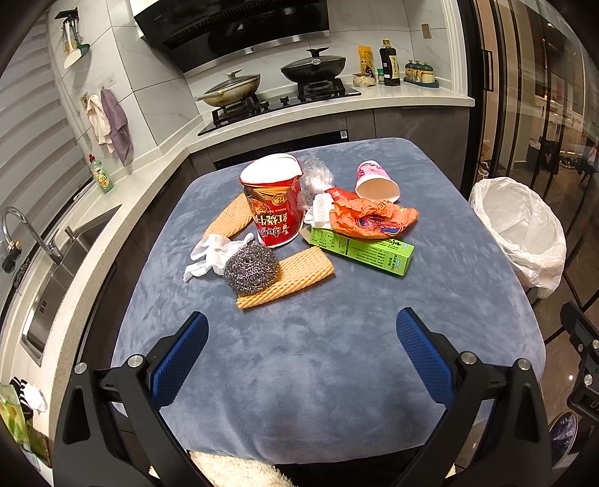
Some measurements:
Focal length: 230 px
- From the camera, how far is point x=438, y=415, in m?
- 0.156 meters
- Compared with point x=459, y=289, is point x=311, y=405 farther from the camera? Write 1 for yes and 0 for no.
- 0
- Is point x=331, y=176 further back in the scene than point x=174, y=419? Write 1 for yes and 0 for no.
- 1
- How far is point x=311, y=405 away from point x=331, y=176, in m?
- 0.383 meters
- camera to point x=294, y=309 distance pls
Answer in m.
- 0.290 meters
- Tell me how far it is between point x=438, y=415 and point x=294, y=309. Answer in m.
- 0.222 meters
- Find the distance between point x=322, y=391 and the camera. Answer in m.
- 0.210 meters
